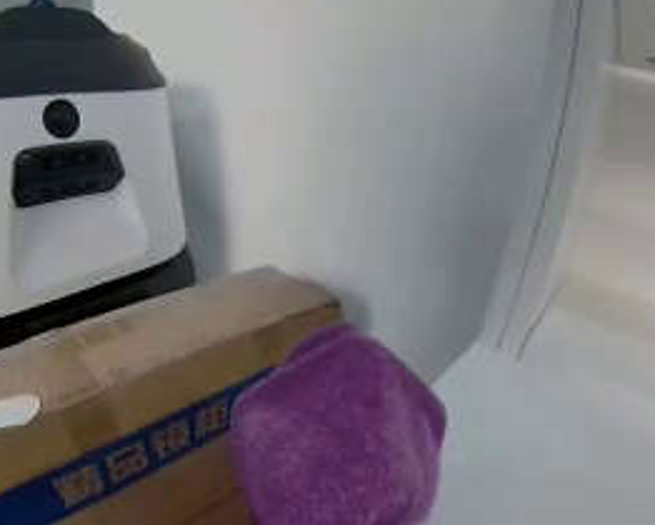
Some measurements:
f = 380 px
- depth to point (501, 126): 43.2 centimeters
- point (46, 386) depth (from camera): 27.7 centimeters
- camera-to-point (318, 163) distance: 62.2 centimeters
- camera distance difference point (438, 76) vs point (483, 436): 30.7 centimeters
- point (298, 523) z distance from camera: 8.1 centimeters
